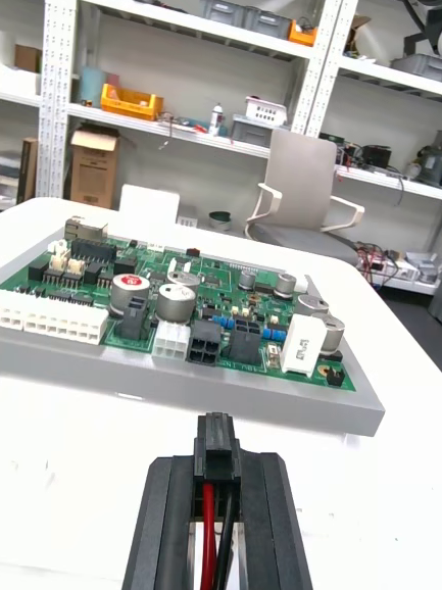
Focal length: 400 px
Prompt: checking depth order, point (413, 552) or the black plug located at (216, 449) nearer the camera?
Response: The black plug located at (216, 449)

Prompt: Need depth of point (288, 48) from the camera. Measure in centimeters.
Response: 218.8 cm

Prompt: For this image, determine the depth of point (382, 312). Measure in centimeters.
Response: 69.7 cm

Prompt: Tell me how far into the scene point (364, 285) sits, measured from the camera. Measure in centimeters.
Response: 81.5 cm

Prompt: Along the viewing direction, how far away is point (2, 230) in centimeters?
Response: 65.6 cm

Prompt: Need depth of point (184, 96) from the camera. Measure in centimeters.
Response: 270.1 cm

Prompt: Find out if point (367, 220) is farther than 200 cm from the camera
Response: Yes

